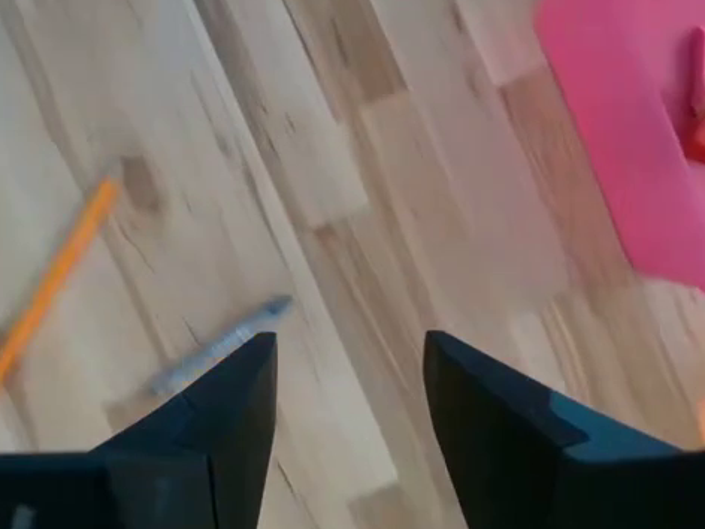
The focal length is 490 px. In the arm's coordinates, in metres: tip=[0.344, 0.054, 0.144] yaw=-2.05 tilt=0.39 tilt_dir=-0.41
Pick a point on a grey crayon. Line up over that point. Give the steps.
Grey crayon: at (260, 320)
Spot straight below the gripper: (339, 311)
Offset right in the picture: about -0.042 m
Offset up in the picture: about -0.005 m
Picture right, in the arm's axes = (cos(yaw), sin(yaw)) = (cos(-2.05), sin(-2.05)) = (-0.461, -0.887)
Picture up, in the arm's axes = (-sin(yaw), cos(yaw)) = (0.887, -0.461)
Move = offset right * picture right + offset up * picture up = -0.042 * (-0.461, -0.887) + (-0.005) * (0.887, -0.461) = (0.015, 0.040) m
Target = tip + move = (0.344, 0.054) + (0.015, 0.040) = (0.359, 0.094) m
Length of the move = sqrt(0.015^2 + 0.040^2) = 0.043 m
Already lined up (within 0.02 m)? 0.043 >= 0.02, so no
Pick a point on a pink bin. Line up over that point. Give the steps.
Pink bin: at (681, 239)
Spot straight below the gripper: (339, 311)
Offset right in the picture: about 0.190 m
Offset up in the picture: about 0.040 m
Picture right, in the arm's axes = (cos(yaw), sin(yaw)) = (cos(-2.05), sin(-2.05)) = (-0.461, -0.887)
Picture up, in the arm's axes = (-sin(yaw), cos(yaw)) = (0.887, -0.461)
Move = offset right * picture right + offset up * picture up = 0.190 * (-0.461, -0.887) + 0.040 * (0.887, -0.461) = (-0.052, -0.187) m
Target = tip + move = (0.344, 0.054) + (-0.052, -0.187) = (0.292, -0.133) m
Length of the move = sqrt((-0.052)^2 + (-0.187)^2) = 0.194 m
Already lined up (within 0.02 m)? 0.194 >= 0.02, so no
